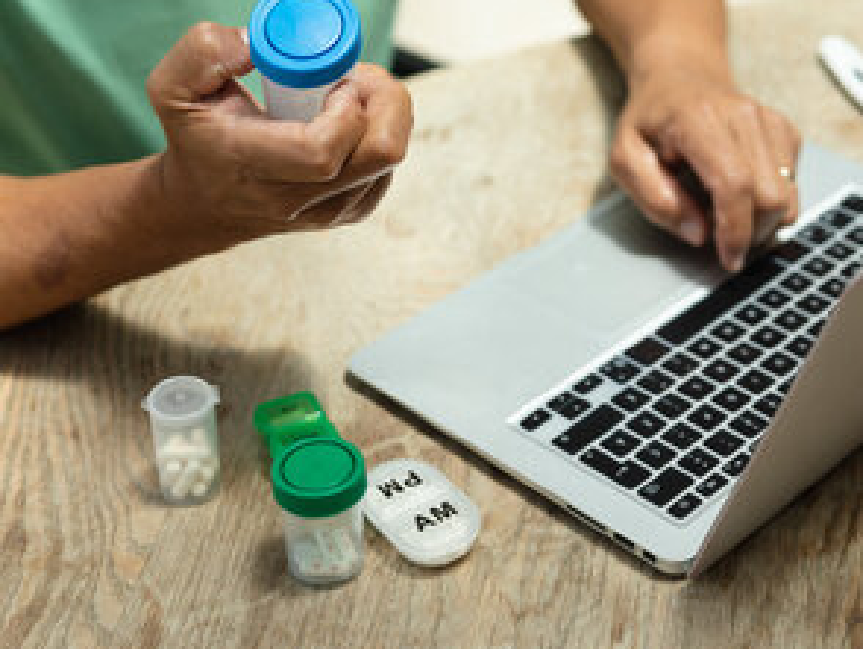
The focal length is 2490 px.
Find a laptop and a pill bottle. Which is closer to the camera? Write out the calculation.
Laptop: pixel (764, 336), depth ~ 110.2 cm
Pill bottle: pixel (321, 509), depth ~ 95.4 cm
Comparison: 95.4 < 110.2
Closer: pill bottle
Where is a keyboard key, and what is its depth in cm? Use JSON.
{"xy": [720, 301], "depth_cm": 112.8}
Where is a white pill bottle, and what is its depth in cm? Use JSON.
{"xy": [303, 45], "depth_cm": 95.6}
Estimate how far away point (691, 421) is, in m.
1.047
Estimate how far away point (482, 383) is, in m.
1.073
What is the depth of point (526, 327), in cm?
111.1
